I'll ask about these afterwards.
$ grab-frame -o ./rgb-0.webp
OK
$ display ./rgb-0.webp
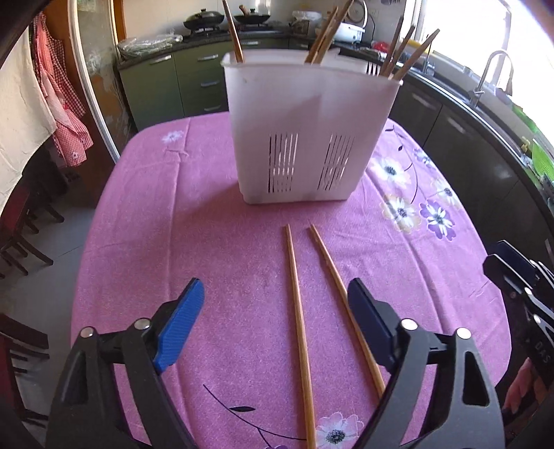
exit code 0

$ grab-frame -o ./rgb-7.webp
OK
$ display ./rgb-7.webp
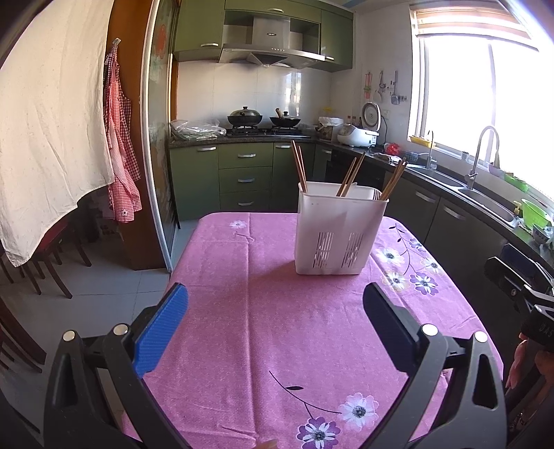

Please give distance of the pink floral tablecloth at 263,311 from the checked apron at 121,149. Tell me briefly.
roughly 42.5 inches
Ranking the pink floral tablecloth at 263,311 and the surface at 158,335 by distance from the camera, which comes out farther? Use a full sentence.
The pink floral tablecloth at 263,311 is the more distant one.
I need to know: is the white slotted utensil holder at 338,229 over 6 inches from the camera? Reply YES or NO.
YES
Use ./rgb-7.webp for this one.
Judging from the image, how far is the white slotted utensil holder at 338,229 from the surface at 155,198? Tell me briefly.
Roughly 43.9 inches.
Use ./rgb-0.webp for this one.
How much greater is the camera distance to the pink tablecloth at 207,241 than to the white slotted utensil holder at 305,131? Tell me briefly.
2.0 inches, approximately.
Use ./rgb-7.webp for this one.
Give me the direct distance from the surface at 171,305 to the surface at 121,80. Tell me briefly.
Straight line: 51.4 inches.
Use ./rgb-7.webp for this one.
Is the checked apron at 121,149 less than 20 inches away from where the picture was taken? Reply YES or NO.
NO
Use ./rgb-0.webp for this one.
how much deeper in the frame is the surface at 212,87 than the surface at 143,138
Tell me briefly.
Looks like 39.1 inches.
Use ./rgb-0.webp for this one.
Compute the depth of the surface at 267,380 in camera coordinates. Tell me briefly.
The depth is 5.6 inches.
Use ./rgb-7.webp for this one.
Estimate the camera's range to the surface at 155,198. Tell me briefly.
Somewhere near 43.0 inches.
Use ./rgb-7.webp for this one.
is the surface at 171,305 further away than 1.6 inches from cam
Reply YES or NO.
YES
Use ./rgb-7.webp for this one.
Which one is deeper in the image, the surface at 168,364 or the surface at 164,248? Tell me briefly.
the surface at 164,248
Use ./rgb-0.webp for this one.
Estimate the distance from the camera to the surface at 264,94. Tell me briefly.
Depth: 5.1 inches.
